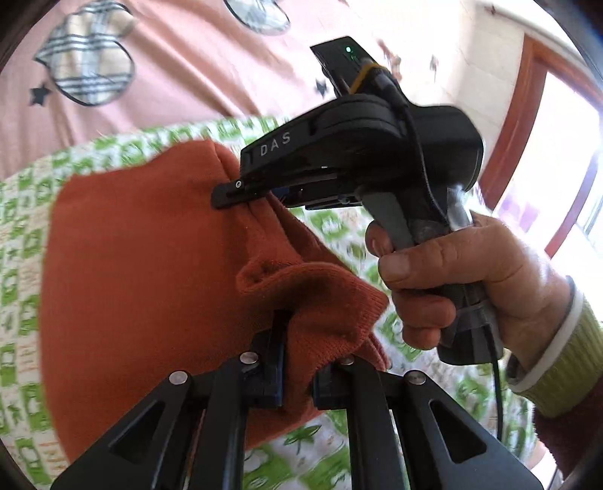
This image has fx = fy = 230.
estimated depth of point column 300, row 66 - 36.3 cm
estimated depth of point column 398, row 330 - 18.4 cm
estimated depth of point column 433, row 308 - 9.7 cm
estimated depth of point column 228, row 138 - 32.6 cm
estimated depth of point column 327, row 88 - 43.2 cm
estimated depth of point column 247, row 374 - 7.2 cm
